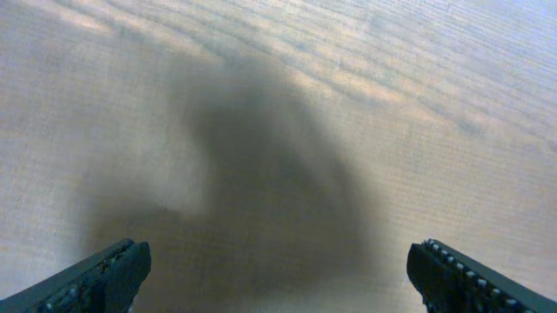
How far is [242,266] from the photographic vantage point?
13.3 centimetres

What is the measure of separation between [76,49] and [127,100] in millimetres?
41

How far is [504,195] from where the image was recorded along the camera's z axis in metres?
0.19

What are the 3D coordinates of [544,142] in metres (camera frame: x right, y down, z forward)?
(0.205, -0.012, 0.217)

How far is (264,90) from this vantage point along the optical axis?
0.556ft

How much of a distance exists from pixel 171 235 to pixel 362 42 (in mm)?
179

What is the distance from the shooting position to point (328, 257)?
144mm

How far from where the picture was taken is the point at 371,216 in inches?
6.23

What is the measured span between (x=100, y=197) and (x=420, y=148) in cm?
18.4

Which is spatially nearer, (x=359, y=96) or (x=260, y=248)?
(x=260, y=248)

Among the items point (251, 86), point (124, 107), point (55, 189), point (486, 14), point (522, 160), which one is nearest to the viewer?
point (55, 189)

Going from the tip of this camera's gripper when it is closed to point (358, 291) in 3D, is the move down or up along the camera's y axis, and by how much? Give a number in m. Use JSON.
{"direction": "down", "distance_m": 0.034}

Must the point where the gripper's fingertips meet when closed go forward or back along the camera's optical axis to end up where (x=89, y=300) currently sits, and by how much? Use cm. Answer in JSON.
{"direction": "back", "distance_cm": 2.4}

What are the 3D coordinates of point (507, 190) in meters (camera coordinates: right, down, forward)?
(0.154, 0.023, 0.190)

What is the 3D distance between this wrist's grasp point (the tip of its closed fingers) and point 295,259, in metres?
0.05

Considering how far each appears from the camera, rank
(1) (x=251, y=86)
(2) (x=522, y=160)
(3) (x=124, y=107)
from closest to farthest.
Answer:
(3) (x=124, y=107)
(1) (x=251, y=86)
(2) (x=522, y=160)

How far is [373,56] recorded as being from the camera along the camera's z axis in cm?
20.3

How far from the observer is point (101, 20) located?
0.16 meters

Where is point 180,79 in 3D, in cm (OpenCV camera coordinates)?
(-5.6, -4.4, 15.9)

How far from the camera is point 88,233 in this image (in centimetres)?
12.2

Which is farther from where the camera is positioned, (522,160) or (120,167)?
(522,160)

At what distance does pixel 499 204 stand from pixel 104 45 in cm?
26.1

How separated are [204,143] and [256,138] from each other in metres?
0.03

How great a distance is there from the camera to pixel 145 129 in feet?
0.47

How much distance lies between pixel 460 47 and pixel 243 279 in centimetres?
24.6

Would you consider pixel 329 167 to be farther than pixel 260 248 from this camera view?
Yes

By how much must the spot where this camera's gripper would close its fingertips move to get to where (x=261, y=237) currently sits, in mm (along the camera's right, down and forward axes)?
(-9, 6, 44)
